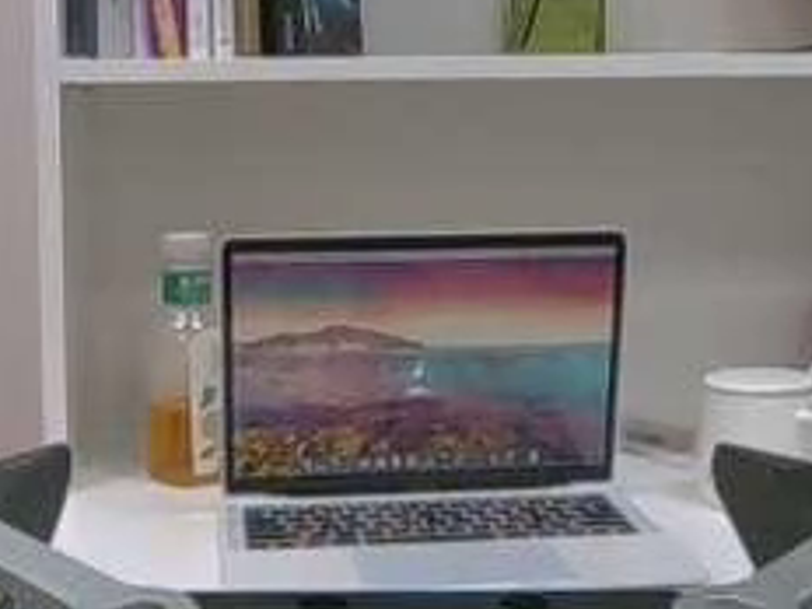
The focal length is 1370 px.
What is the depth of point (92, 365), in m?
1.273
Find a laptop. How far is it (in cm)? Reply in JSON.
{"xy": [414, 379], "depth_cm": 99.5}
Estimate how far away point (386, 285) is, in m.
0.976
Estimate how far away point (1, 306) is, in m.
1.283
